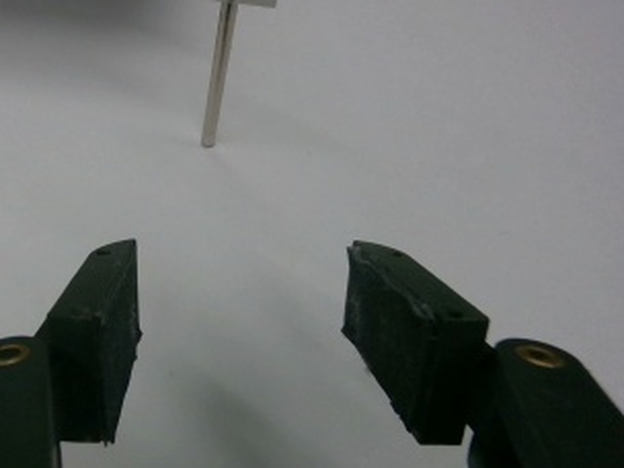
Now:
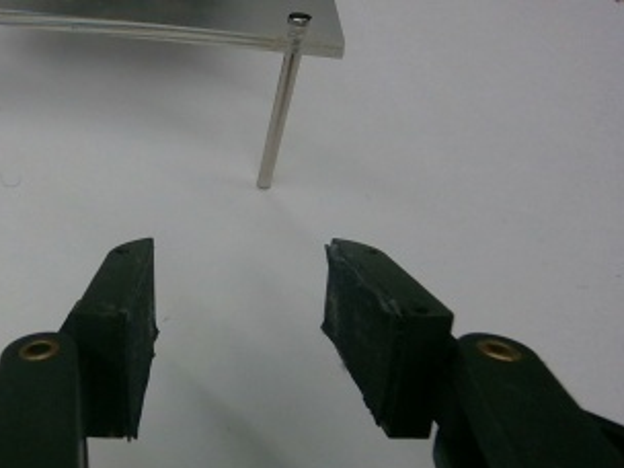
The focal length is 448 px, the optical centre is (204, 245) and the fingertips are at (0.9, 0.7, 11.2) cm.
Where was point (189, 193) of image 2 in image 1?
[134, 154]
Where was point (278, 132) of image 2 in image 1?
[218, 89]
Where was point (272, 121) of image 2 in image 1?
[212, 78]
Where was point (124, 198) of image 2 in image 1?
[68, 159]
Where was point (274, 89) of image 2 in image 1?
[212, 43]
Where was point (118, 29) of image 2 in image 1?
out of view
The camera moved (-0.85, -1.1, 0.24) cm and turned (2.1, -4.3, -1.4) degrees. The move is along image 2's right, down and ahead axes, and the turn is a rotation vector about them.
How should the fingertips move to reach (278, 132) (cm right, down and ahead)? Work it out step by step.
Same point in image 1: (218, 89)
Lens distortion: small
Without the rotation = (218, 89) rotated by (-2.1, 4.3, 1.4) degrees = (255, 107)
Parallax in y = 107 - 132 = -25 px
Pixels from centre = 107 - 245 = -138 px
Depth = (focal length * move down - pixels from centre * move ahead) / parallax = (448 * (-1.1) - (-138) * 0.24) / (-25) = (-492.8 - (-33.12)) / (-25) = -459.68 / (-25) = 18.4 cm
Right of the camera = (x - centre x) * depth / focal length = (278 - 204) * 18.4 / 448 = 3.0 cm
Down from the camera = (y - centre y) * depth / focal length = (132 - 245) * 18.4 / 448 = -4.6 cm
From the fingertips = (right, down, depth) - fingertips = (3.0, -4.6, 18.4) - (0.9, 0.7, 11.2) = (2.1, -5.3, 7.2) cm
Would the fingertips close on that exact spot? no
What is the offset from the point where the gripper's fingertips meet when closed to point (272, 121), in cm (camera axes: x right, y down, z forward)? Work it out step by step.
Same point in image 1: (212, 78)
Lens distortion: small
Without the rotation = (212, 78) rotated by (-2.1, 4.3, 1.4) degrees = (249, 96)
Parallax in y = 96 - 121 = -25 px
Pixels from centre = 96 - 245 = -149 px
Depth = (focal length * move down - pixels from centre * move ahead) / parallax = (448 * (-1.1) - (-149) * 0.24) / (-25) = (-492.8 - (-35.76)) / (-25) = -457.04 / (-25) = 18.3 cm
Right of the camera = (x - centre x) * depth / focal length = (272 - 204) * 18.3 / 448 = 2.8 cm
Down from the camera = (y - centre y) * depth / focal length = (121 - 245) * 18.3 / 448 = -5.1 cm
From the fingertips = (right, down, depth) - fingertips = (2.8, -5.1, 18.3) - (0.9, 0.7, 11.2) = (1.9, -5.8, 7.1) cm
Would the fingertips close on that exact spot? no
